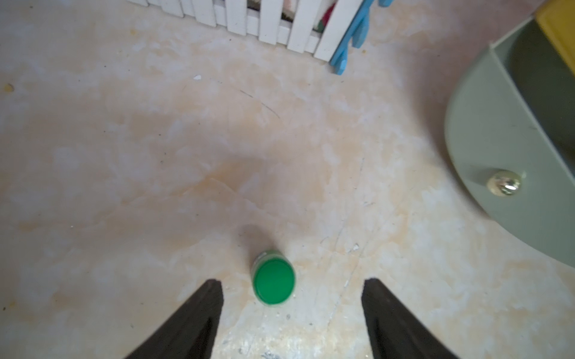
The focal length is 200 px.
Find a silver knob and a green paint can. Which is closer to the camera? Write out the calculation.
Silver knob: pixel (504, 183), depth ≈ 18.6 cm
Green paint can: pixel (272, 269), depth ≈ 15.1 cm
Comparison: 15.1 < 18.6
Closer: green paint can
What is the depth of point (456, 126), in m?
0.204
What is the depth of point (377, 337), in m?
0.084
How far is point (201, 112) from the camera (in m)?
0.193
